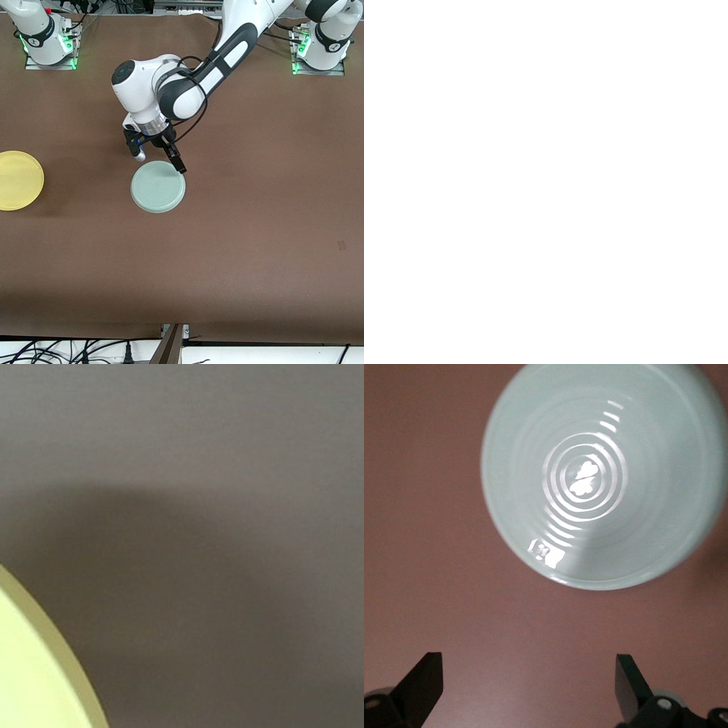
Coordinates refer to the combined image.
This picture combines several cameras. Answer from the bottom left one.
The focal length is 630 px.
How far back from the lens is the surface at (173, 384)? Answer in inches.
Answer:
10.0 inches
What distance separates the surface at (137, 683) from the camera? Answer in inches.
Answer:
11.3 inches
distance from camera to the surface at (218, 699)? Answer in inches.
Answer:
11.1 inches
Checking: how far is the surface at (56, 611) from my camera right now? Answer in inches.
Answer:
11.2 inches
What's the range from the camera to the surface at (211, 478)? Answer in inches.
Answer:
10.2 inches
